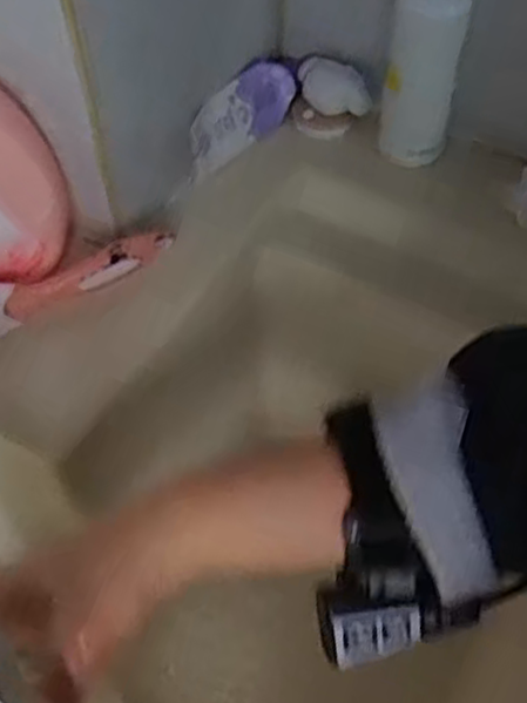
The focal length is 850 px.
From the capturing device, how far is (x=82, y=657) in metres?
0.330

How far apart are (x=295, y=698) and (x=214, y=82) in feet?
1.429

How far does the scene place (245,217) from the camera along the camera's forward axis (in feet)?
1.871

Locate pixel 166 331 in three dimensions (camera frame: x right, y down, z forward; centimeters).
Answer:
(-6.4, -1.4, 56.6)

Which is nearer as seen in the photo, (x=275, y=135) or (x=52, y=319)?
(x=52, y=319)

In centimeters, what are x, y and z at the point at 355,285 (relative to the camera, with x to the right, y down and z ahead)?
(6.2, -4.5, 57.0)

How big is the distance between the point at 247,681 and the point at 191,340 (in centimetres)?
24.7

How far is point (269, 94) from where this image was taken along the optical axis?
60.4cm

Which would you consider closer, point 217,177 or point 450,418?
point 450,418

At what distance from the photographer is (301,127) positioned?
60.7cm

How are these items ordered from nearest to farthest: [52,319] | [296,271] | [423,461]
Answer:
[423,461], [52,319], [296,271]

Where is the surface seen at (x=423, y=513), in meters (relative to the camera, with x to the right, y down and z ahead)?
(0.063, 0.063, 0.335)

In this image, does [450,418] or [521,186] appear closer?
[450,418]

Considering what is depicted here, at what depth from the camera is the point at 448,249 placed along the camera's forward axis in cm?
55.7

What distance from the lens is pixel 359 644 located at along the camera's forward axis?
379 mm

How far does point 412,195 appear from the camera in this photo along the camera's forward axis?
22.21 inches

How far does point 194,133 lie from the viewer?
55.8 cm

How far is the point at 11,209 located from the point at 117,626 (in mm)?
248

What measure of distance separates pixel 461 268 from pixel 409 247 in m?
0.038

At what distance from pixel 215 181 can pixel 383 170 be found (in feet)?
0.371

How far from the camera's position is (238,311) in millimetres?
590

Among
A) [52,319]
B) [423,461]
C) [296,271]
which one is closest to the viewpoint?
[423,461]

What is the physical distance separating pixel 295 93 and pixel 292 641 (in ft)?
1.307
